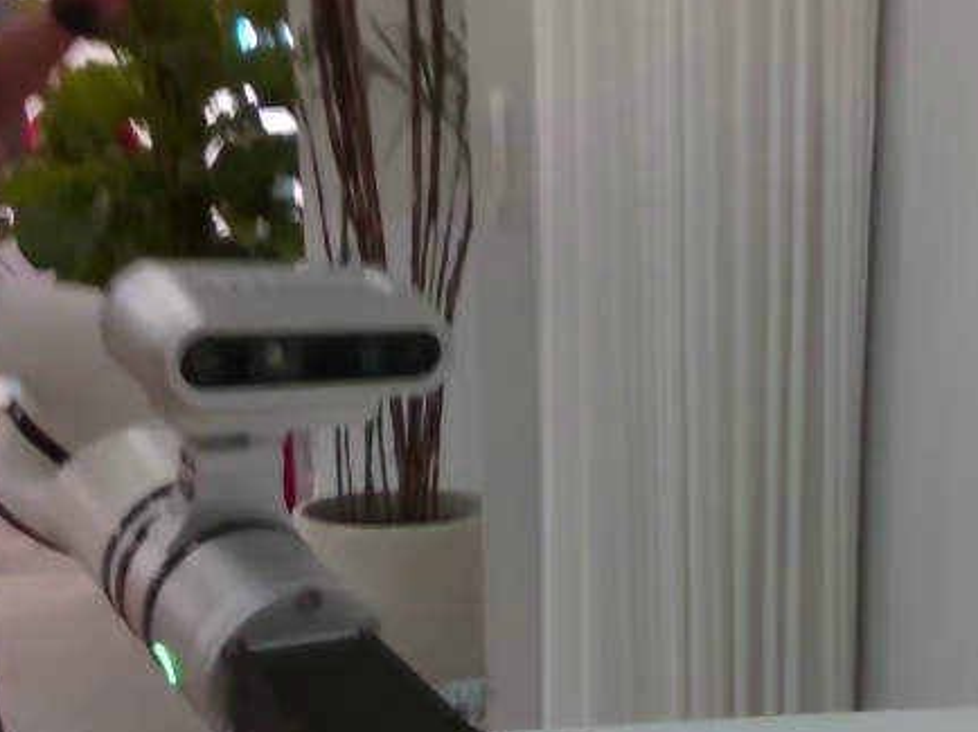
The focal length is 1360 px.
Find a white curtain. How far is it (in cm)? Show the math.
Location: (699, 354)
Edge pixels: (539, 358), (864, 358)
Apparent size = 864 - 539 = 325 px
True size ≈ 38.3 cm
Depth = focal length * true size / apparent size = 1360 * 38.3 / 325 = 160.3 cm
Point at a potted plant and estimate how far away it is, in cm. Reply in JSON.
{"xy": [413, 573], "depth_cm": 211.3}
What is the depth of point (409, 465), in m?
2.27
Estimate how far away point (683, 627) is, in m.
1.73
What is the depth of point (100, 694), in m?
2.48
